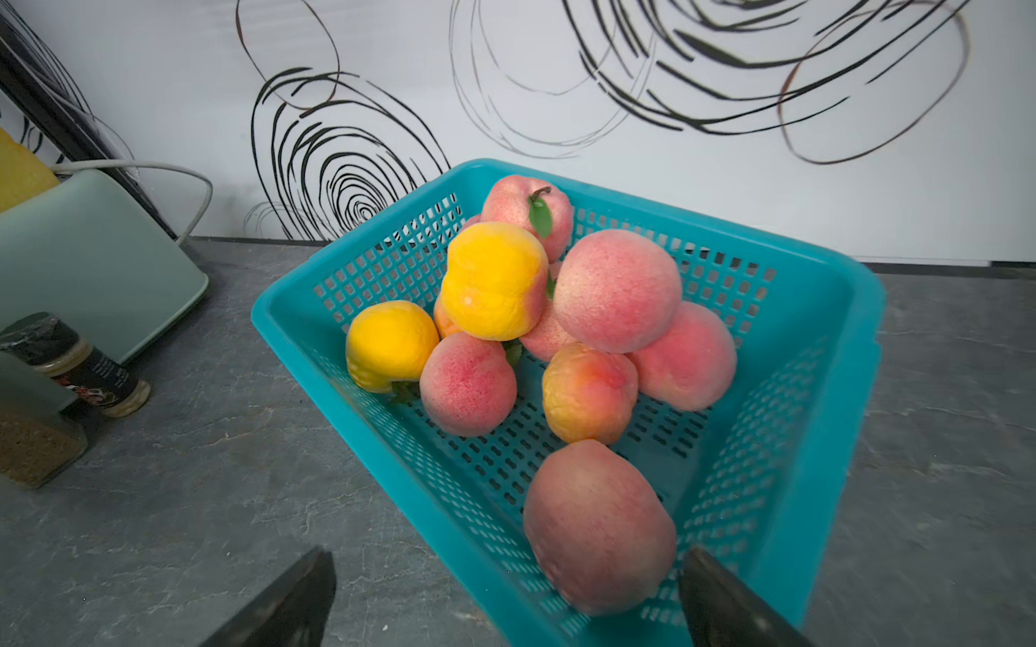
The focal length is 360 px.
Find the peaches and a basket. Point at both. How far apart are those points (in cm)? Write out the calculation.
Peaches: pixel (617, 291), depth ≈ 19.7 cm
Basket: pixel (830, 346), depth ≈ 19.1 cm
Offset in the image plane ≈ 11.5 cm
Depth offset = 19.7 − 19.1 = 0.6 cm
Distance = √(offset in the image plane² + depth offset²) = √(11.5² + 0.6²) = 11.5 cm
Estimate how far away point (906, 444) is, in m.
0.244
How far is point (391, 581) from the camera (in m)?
0.239
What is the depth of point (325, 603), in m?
0.086
